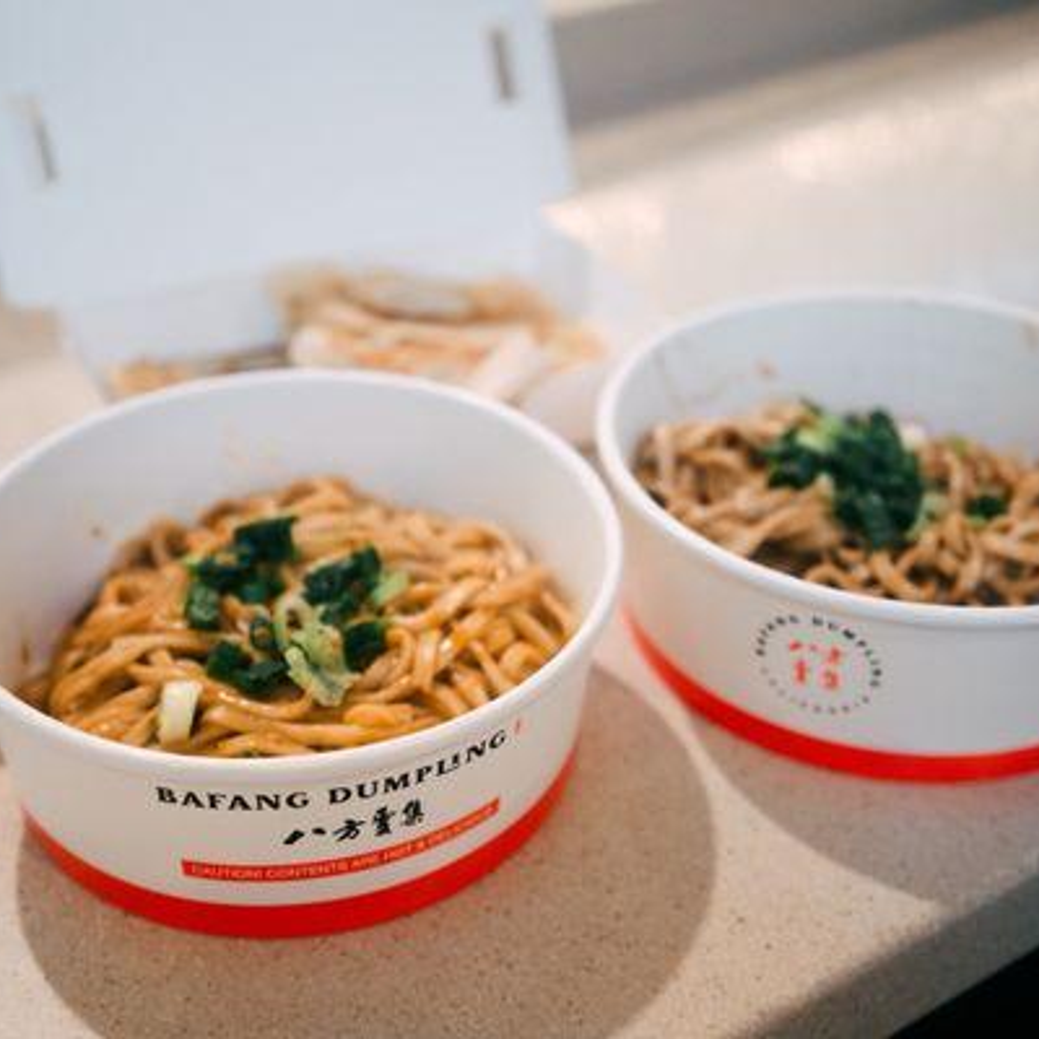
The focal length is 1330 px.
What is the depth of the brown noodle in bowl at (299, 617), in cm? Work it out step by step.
Edges: (20, 691), (541, 561)
Physical size ~ 14.5 cm
Size in the image = sqrt((541 - 20)**2 + (691 - 561)**2) = 537 px
Depth = focal length * physical size / size in the image = 1330 * 14.5 / 537 = 35.9 cm
